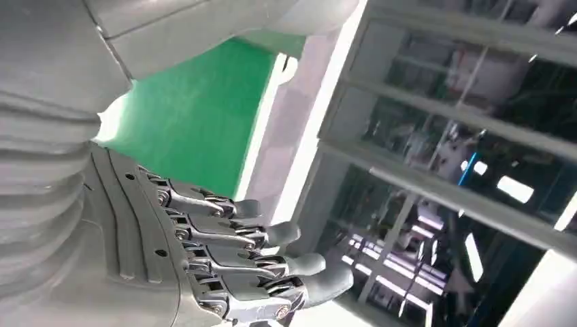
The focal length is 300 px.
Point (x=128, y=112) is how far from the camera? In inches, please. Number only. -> 17.9
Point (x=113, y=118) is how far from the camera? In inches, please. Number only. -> 17.2
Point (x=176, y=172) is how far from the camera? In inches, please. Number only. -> 23.2
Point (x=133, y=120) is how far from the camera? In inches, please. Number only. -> 18.4
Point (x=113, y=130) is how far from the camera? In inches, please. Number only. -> 17.5
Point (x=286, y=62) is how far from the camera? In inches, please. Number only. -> 28.6
